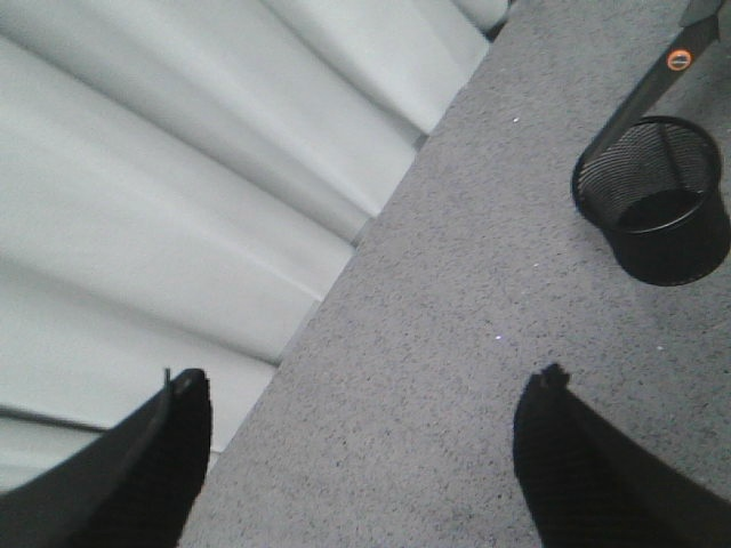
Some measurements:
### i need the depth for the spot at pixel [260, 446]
58.0 cm

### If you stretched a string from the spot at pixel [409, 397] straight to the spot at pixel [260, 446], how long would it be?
17.8 cm

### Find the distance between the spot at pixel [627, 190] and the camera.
41.4 cm

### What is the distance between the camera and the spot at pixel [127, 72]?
42.8 cm

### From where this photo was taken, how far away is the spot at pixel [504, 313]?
49.1 cm

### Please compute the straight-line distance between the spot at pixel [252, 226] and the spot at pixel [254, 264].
3.8 cm

